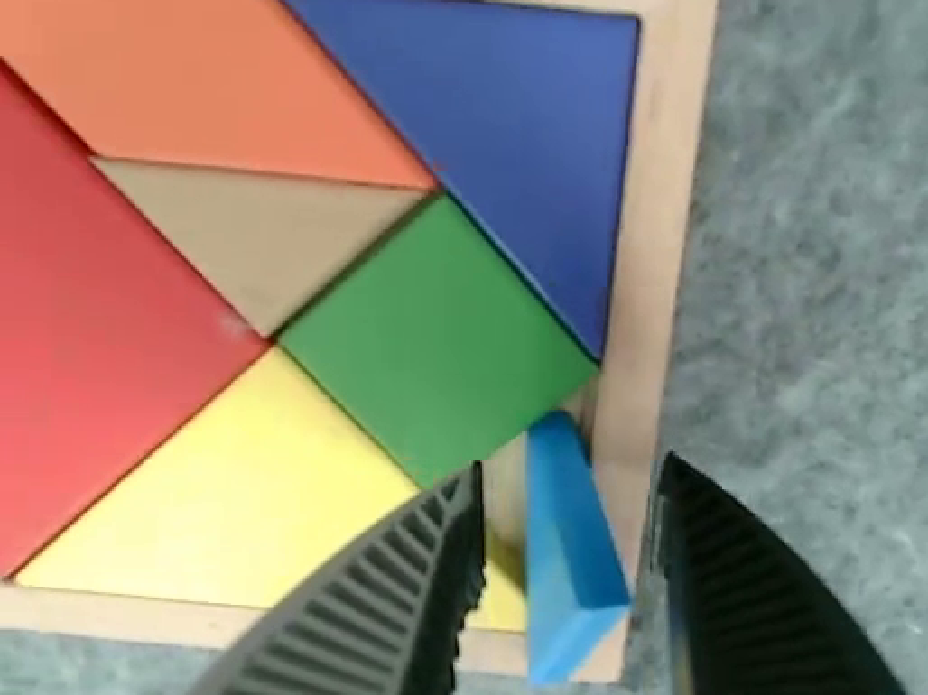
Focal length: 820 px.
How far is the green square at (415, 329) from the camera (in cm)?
12.5
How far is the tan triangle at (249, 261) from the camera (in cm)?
12.0
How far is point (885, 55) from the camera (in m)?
0.101
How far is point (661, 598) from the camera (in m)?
0.142
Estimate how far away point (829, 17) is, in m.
0.099
